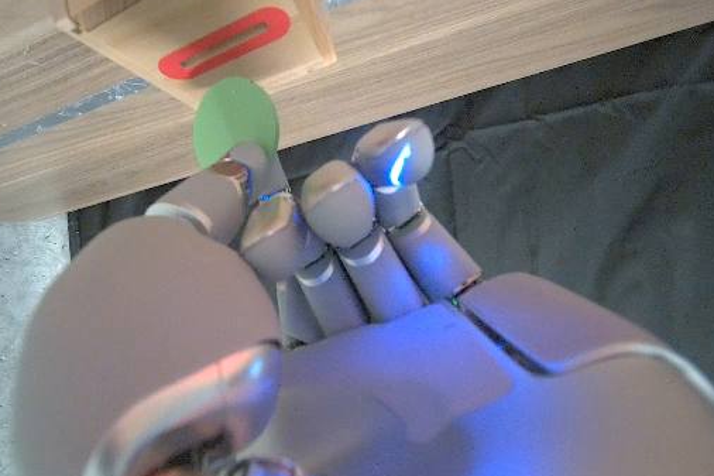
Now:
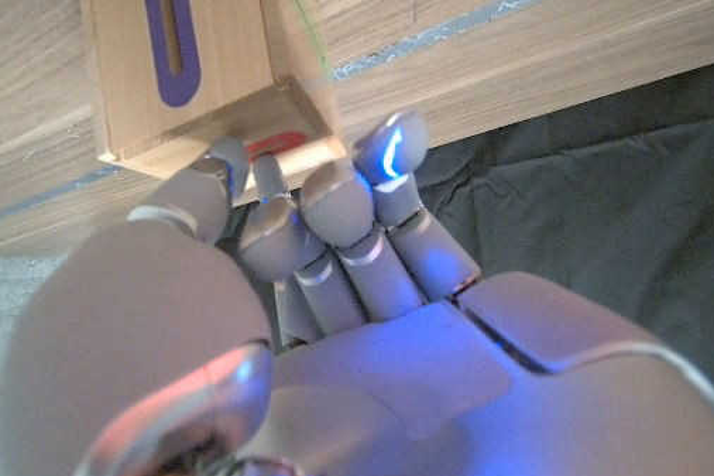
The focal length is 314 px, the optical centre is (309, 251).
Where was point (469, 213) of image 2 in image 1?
[445, 177]
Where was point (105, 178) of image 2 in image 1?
[69, 122]
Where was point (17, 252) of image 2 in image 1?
out of view
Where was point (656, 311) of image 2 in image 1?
[615, 273]
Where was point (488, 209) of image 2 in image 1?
[464, 173]
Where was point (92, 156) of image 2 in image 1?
[52, 89]
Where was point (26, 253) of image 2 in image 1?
out of view
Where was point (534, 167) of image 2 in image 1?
[508, 132]
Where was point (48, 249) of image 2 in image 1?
[9, 211]
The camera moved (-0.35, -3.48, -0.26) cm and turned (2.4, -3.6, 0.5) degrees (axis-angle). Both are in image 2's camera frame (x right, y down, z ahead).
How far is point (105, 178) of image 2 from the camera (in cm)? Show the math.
Same point in image 1: (69, 122)
Lens distortion: small, but non-square pixels can throw off triangulation
Depth by eye ≈ 36.0 cm
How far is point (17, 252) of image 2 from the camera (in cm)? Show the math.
Same point in image 1: out of view, so can't triangulate
Depth by eye ≈ 58.3 cm
